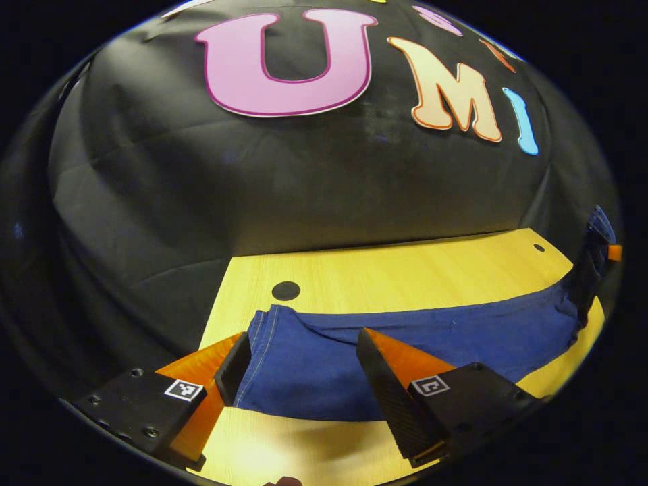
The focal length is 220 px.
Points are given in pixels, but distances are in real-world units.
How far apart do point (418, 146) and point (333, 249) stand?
318mm

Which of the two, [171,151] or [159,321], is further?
[159,321]

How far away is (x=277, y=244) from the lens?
457 millimetres

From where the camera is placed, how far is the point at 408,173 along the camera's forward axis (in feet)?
1.307

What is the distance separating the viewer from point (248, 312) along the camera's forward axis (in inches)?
13.35

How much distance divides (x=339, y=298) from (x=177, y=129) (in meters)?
0.463

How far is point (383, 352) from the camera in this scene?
0.106 metres

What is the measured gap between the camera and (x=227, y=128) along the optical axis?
297 millimetres

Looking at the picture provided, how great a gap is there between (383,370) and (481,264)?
521 mm

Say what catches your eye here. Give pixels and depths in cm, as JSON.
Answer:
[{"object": "light yellow wood-grain table", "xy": [409, 276], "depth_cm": 42.8}]

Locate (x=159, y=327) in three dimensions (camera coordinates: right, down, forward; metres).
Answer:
(-0.436, 0.261, 0.414)

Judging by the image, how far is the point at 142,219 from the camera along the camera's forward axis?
328mm

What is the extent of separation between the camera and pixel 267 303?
36.0 cm

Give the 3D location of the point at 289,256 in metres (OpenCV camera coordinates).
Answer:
(-0.075, 0.034, 0.468)

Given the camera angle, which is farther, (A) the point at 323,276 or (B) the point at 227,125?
(A) the point at 323,276

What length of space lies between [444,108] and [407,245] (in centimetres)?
38.2

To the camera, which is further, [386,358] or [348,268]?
[348,268]

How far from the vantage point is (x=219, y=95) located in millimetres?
253
